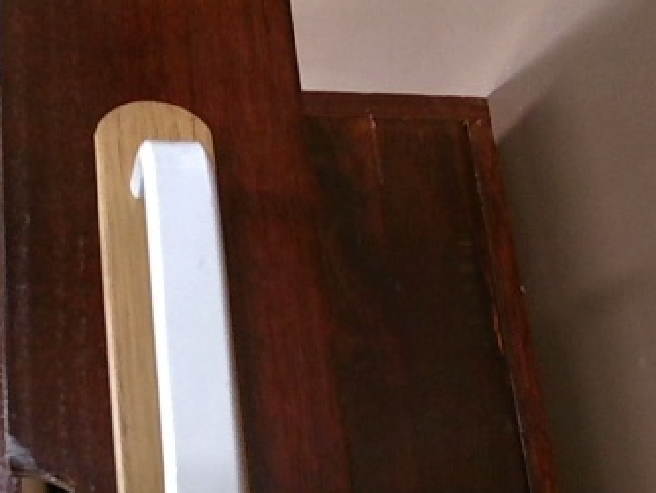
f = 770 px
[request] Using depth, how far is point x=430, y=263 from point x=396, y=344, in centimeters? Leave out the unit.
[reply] 3.4
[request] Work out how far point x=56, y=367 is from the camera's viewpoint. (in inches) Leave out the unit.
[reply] 6.5
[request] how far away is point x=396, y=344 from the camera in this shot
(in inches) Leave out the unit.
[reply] 11.1
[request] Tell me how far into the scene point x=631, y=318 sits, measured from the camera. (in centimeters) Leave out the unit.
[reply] 23.5
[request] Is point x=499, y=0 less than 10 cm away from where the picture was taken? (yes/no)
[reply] no
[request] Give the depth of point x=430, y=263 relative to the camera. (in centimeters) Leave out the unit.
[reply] 29.4
